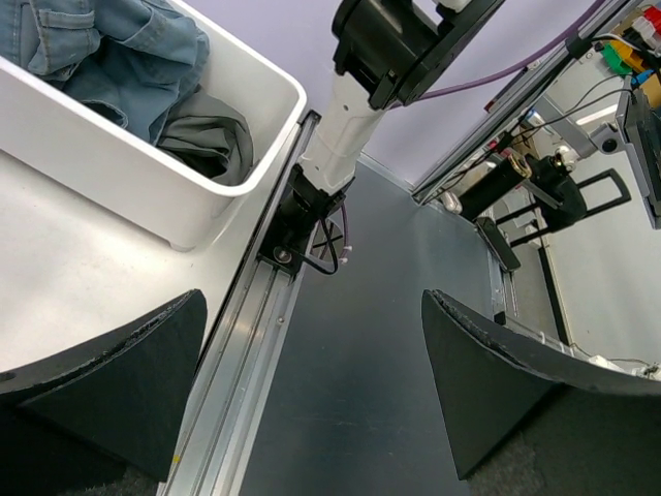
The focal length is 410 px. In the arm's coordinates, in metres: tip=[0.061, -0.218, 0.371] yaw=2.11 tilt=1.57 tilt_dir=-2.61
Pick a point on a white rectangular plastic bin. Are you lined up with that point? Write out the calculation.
White rectangular plastic bin: pixel (49, 131)
Going straight down, the gripper lands at: (135, 468)
Gap right in the picture ≈ -0.187 m
Gap up in the picture ≈ 0.273 m
Picture right, in the arm's axes = (cos(yaw), sin(yaw)) = (cos(2.11), sin(2.11)) = (-0.513, 0.858)
Picture up, in the arm's axes = (-sin(yaw), cos(yaw)) = (-0.858, -0.513)
Move = gap right × picture right + gap up × picture up = -0.187 × (-0.513, 0.858) + 0.273 × (-0.858, -0.513) = (-0.138, -0.300) m
New position = tip + move = (0.061, -0.218) + (-0.138, -0.300) = (-0.077, -0.518) m
Length of the move = √((-0.138)² + (-0.300)²) = 0.330 m
Lined up (within 0.02 m)? 0.330 ≥ 0.02, so no
